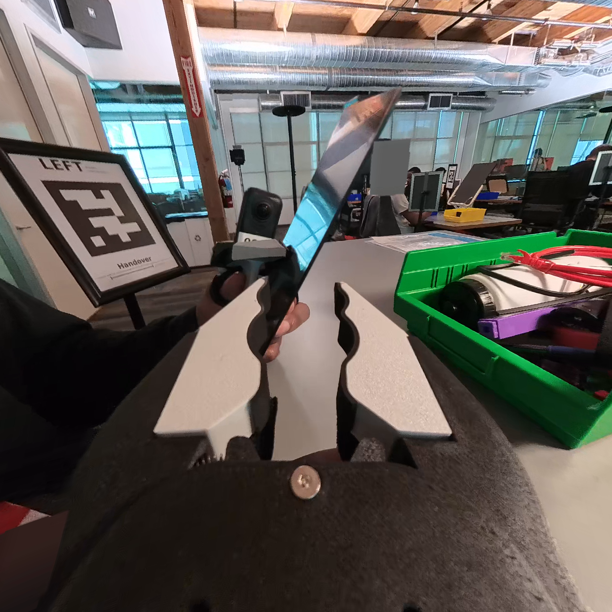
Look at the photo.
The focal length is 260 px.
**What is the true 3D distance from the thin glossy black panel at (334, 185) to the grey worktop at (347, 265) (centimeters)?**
50.3 centimeters.

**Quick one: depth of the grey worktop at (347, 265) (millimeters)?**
631 millimeters.

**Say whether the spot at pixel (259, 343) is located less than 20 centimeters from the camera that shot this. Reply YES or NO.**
YES.

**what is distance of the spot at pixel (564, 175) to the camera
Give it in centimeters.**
284.9 centimeters.

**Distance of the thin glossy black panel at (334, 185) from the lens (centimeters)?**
13.7 centimeters.

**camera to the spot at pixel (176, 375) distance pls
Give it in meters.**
0.077 meters.

